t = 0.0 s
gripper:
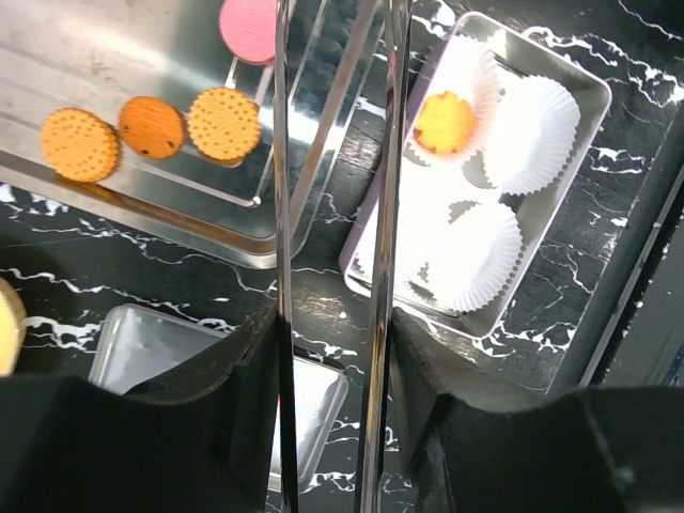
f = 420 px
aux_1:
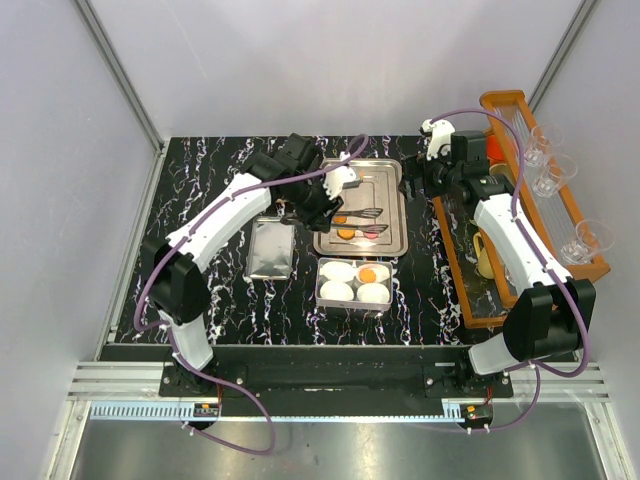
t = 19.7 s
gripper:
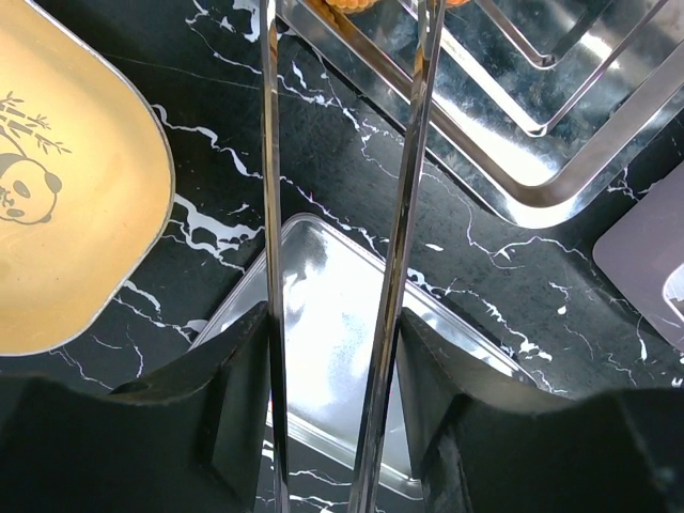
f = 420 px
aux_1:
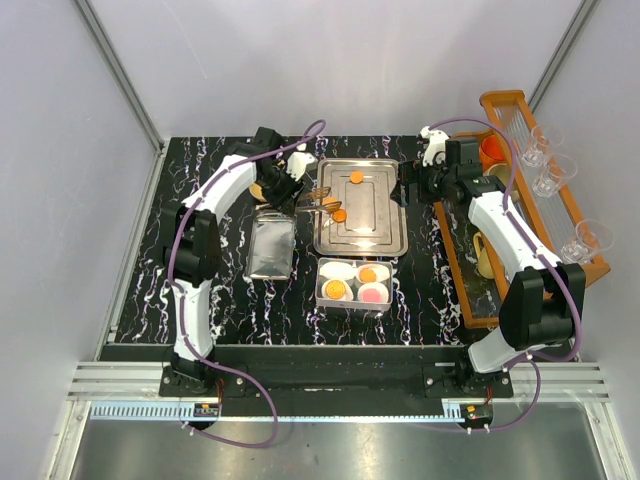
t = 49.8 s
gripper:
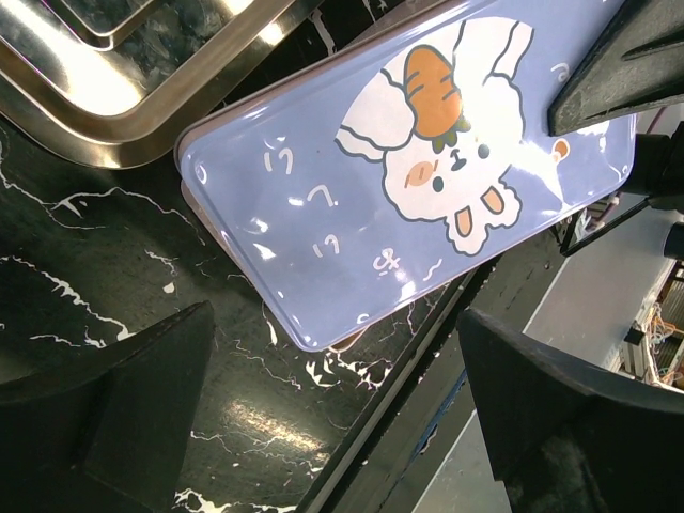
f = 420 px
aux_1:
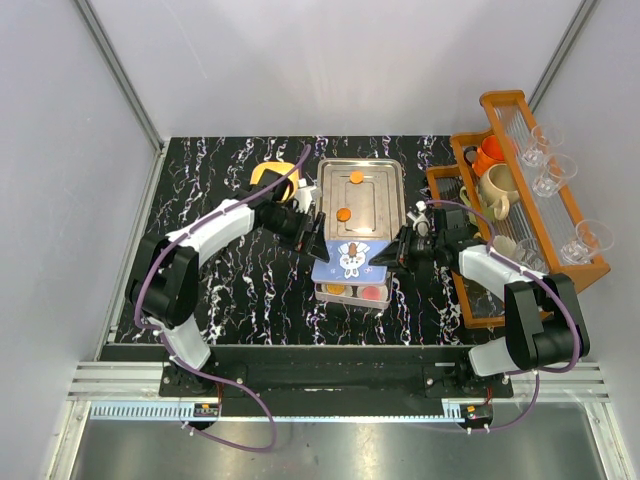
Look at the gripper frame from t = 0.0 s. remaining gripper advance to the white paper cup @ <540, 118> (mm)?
186 mm

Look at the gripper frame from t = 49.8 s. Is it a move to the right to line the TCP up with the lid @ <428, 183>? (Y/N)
Y

